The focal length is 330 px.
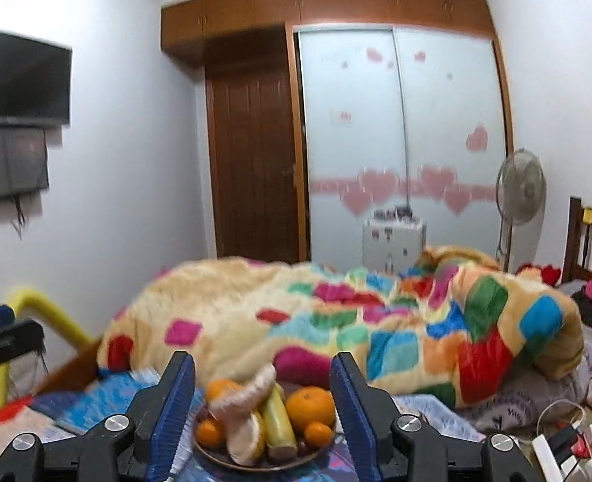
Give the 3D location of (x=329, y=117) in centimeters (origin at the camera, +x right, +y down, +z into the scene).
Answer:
(24.0, -83.7, 212.0)

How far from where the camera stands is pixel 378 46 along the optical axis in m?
1.949

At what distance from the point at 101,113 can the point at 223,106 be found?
1.389 meters

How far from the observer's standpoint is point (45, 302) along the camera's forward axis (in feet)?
3.698

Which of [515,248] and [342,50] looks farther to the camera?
[342,50]

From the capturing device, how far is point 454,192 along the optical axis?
6.650 ft

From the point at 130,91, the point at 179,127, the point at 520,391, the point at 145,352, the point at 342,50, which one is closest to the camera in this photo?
the point at 520,391

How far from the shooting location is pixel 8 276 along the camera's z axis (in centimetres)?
96.4

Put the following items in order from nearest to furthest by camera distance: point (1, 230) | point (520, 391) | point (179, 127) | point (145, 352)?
point (520, 391)
point (145, 352)
point (1, 230)
point (179, 127)

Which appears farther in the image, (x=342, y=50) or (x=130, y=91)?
(x=342, y=50)

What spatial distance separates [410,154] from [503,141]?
72.4 cm

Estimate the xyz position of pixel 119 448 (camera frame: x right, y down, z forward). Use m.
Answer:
(-0.039, 0.046, 0.055)

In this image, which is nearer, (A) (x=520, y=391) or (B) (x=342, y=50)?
(A) (x=520, y=391)

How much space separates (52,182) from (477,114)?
8.394 ft

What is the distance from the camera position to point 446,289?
89.0 cm

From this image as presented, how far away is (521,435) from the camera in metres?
0.505

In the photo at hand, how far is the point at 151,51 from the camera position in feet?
6.611

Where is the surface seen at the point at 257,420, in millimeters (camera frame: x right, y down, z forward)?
(-41, 203, 332)

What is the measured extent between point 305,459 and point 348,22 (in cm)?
241.7

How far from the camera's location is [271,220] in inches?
113.80

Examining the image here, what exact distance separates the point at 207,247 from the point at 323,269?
6.464 ft

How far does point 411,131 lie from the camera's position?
202.1cm

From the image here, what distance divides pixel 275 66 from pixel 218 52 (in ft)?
1.677
